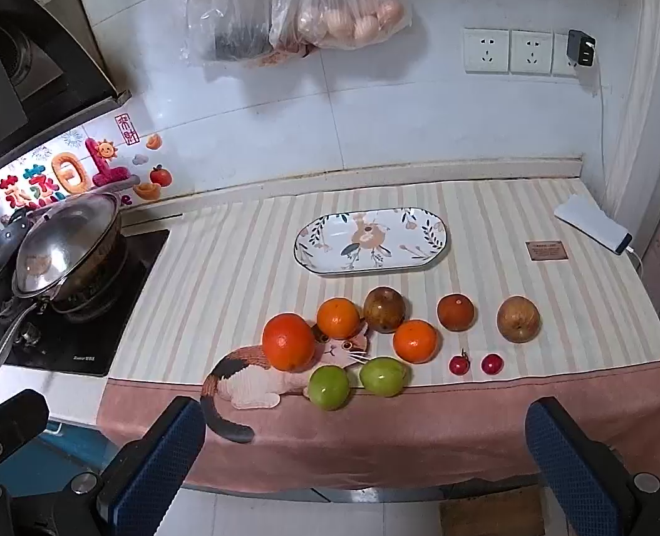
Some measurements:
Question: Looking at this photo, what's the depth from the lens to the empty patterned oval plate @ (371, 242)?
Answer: About 721 mm.

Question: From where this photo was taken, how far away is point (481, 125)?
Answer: About 726 mm.

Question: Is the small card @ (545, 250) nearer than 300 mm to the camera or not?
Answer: No.

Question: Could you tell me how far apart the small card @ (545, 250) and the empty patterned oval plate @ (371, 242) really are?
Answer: About 329 mm.

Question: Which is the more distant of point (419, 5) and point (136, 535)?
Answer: Point (419, 5).

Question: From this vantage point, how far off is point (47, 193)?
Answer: About 926 mm.

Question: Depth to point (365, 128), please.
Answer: About 765 mm.

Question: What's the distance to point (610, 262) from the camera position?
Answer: About 579 mm.

